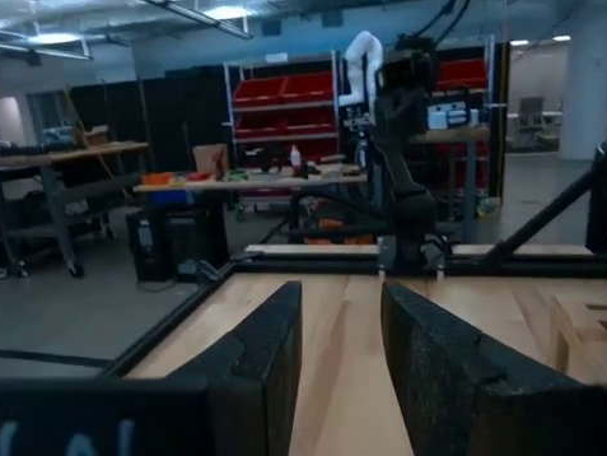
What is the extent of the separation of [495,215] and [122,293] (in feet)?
10.73

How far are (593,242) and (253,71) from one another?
4503 mm

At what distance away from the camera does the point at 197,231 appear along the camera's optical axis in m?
3.25

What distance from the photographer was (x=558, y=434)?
0.04 m

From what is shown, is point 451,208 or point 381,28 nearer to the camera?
point 451,208

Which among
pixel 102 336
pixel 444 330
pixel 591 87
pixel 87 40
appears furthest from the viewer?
pixel 87 40

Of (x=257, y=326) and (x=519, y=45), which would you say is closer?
(x=257, y=326)

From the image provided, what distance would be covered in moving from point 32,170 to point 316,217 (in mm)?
2922

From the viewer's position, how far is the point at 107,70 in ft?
17.20

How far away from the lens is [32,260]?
393.6 centimetres

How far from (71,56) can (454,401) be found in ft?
20.61

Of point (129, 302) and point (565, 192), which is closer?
point (565, 192)

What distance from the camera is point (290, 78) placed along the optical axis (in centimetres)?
418.4

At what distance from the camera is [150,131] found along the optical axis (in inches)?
188.00

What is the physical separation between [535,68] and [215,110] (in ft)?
11.93

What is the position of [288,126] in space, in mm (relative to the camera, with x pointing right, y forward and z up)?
(-150, 4082, 997)

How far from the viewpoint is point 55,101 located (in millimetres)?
5046

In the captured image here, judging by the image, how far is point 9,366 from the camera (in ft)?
7.51

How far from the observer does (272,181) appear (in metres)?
3.21

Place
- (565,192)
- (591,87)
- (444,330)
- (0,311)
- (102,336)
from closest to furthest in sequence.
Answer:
(444,330) < (565,192) < (102,336) < (0,311) < (591,87)

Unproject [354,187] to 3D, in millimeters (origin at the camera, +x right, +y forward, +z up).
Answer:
(373, 3026, 293)

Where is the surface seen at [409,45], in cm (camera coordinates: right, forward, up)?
(15.8, 61.4, 27.3)

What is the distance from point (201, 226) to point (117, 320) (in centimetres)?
93.4
